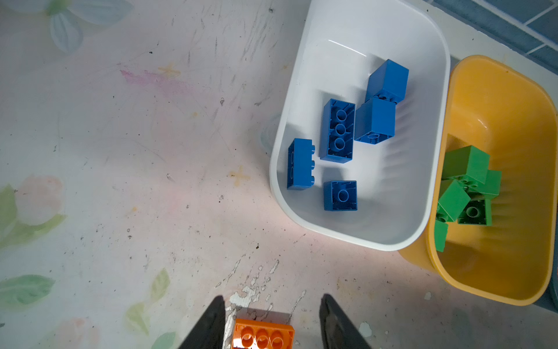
Which of the two gets the larger horizontal pixel coordinate, the green brick seen at (x=454, y=199) or the small blue brick seen at (x=301, y=164)?
Answer: the green brick
If a tool sweeps the green brick seen at (x=454, y=199) leftward in the camera image, does the green brick seen at (x=454, y=199) get closer to the small blue brick seen at (x=301, y=164)?
Answer: yes
